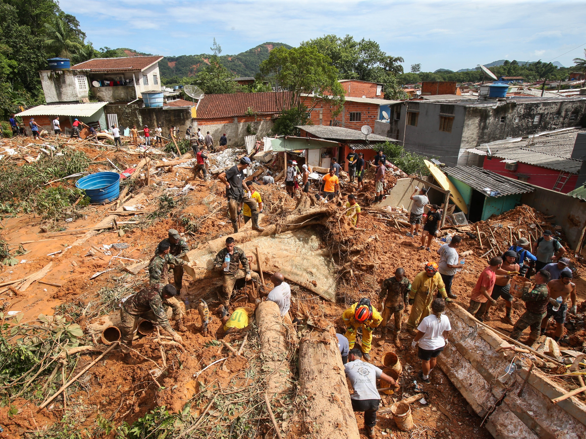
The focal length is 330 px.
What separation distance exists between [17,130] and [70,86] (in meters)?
7.57

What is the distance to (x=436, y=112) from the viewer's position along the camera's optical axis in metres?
18.4

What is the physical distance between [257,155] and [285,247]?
10.3 metres

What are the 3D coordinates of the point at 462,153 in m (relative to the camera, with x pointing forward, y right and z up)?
(17.34, 8.91, 3.45)

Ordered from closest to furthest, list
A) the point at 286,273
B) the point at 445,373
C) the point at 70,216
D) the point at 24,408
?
the point at 24,408
the point at 445,373
the point at 286,273
the point at 70,216

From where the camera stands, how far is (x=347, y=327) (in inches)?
199

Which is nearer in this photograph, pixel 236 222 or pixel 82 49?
pixel 236 222

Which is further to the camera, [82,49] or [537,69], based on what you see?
[537,69]

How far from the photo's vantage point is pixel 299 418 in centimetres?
330

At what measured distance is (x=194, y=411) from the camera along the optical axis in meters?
3.45

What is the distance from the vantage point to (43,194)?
1059 cm

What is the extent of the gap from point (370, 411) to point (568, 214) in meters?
9.44

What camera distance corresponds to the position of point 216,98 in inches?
1012

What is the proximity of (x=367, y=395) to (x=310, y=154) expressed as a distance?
1246cm

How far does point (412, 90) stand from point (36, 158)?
46121mm

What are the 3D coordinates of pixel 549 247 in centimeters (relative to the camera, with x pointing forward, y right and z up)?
(756, 585, -63)

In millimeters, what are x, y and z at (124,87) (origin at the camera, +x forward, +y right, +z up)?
(24938, -12738, 9935)

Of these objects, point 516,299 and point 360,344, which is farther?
point 516,299

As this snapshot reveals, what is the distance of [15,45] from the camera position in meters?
27.8

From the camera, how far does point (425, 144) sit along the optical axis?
1956 cm

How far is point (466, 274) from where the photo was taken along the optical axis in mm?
8430

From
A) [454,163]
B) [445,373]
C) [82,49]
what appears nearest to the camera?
[445,373]

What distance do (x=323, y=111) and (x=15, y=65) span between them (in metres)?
25.4
